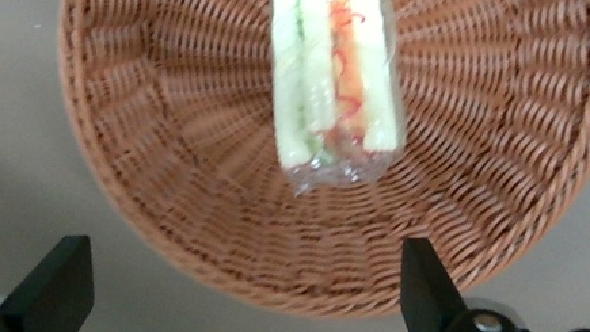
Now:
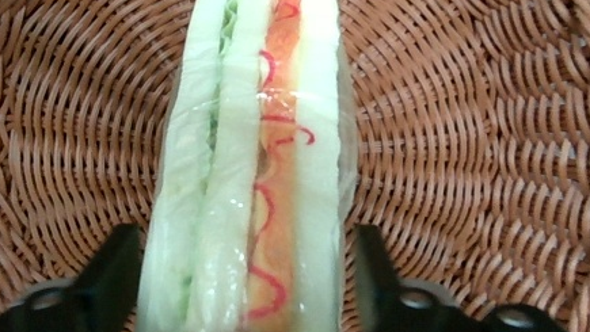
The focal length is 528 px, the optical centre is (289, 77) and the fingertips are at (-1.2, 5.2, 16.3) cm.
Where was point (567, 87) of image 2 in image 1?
out of view
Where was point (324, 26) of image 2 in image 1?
out of view
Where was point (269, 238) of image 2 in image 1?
[345, 78]
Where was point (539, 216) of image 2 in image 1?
[551, 64]
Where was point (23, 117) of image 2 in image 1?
[167, 60]
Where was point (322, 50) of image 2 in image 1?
out of view
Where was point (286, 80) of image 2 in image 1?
out of view
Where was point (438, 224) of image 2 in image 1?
[478, 85]
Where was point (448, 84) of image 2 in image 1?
out of view
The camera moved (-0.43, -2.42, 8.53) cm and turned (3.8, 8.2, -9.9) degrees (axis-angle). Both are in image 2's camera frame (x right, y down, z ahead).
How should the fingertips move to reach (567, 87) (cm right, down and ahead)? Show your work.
Same point in image 1: out of view, so can't triangulate
Estimated depth ≈ 19.8 cm
Right of the camera = (x − centre x) × depth / focal length = (567 − 289) × 19.8 / 528 = 10.4 cm
Down from the camera = (y − centre y) × depth / focal length = (87 − 77) × 19.8 / 528 = 0.4 cm
Offset = (right, down, depth) − fingertips = (10.4, 0.4, 19.8) − (-1.2, 5.2, 16.3) = (11.6, -4.8, 3.5) cm
Is that point where the fingertips would close? no
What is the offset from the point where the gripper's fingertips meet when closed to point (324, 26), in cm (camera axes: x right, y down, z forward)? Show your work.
Same point in image 1: out of view, so can't triangulate
Estimated depth ≈ 16.2 cm
Right of the camera = (x − centre x) × depth / focal length = (324 − 289) × 16.2 / 528 = 1.1 cm
Down from the camera = (y − centre y) × depth / focal length = (26 − 77) × 16.2 / 528 = -1.6 cm
Offset = (right, down, depth) − fingertips = (1.1, -1.6, 16.2) − (-1.2, 5.2, 16.3) = (2.3, -6.8, -0.1) cm
Is that point where the fingertips would close? no
